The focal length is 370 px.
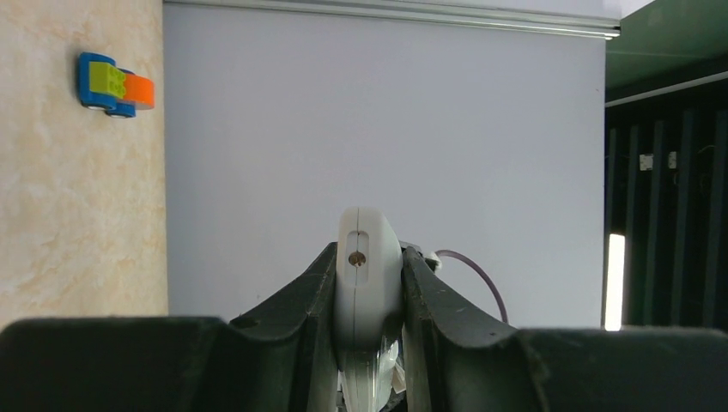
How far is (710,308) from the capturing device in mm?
1862

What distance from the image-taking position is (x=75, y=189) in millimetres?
408

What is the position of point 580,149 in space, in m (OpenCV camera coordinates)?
(0.484, -0.129, 0.845)

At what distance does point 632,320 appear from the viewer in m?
2.175

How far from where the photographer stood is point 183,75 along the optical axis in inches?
27.92

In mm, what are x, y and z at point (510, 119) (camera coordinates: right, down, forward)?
(309, -190, 816)

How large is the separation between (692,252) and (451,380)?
2.550 metres

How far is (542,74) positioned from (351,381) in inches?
34.37

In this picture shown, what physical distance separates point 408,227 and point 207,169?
1.391 feet

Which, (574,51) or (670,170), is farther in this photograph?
(670,170)

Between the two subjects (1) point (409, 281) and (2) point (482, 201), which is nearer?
(1) point (409, 281)

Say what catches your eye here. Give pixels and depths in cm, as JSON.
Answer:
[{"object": "remote", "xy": [367, 293], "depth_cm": 10.9}]

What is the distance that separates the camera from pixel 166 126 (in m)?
0.710

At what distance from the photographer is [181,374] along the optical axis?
0.031 m

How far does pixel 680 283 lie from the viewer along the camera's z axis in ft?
6.386

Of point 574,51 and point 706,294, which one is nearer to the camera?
point 574,51

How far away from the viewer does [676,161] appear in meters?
2.016

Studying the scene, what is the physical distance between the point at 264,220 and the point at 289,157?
0.136 metres
